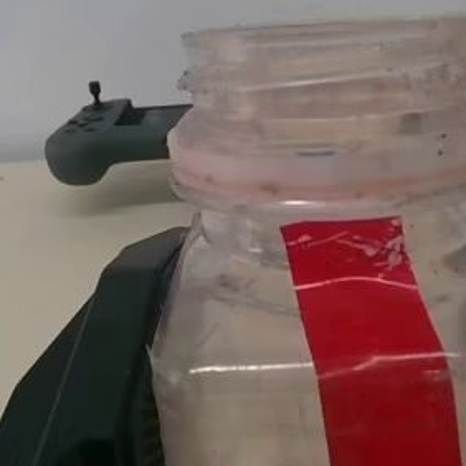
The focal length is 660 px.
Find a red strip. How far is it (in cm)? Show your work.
Pixel: (384, 382)
Edges: (325, 413), (452, 389)
Size in pixels = sqrt((452 - 325)^2 + (413 - 389)^2) = 129 px
True size: about 1.2 cm
Depth = focal length * true size / size in pixels = 660 * 1.2 / 129 = 6.1 cm
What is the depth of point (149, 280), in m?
0.08
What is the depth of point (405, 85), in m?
0.07
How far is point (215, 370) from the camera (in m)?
0.06
